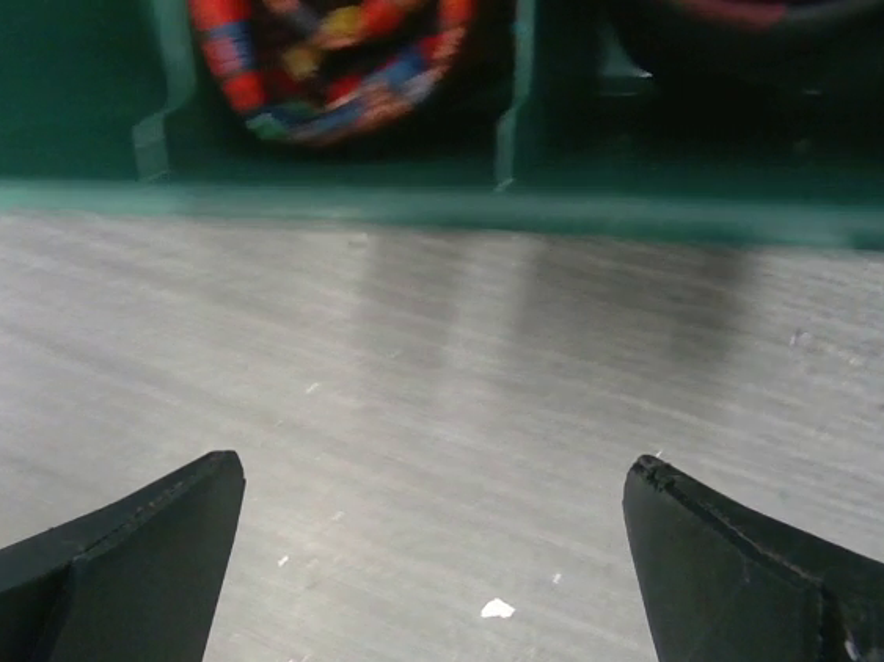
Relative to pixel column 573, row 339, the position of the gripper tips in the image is lower.
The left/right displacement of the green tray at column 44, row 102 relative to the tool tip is 83 millimeters left.
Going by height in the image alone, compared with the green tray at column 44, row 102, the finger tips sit lower.
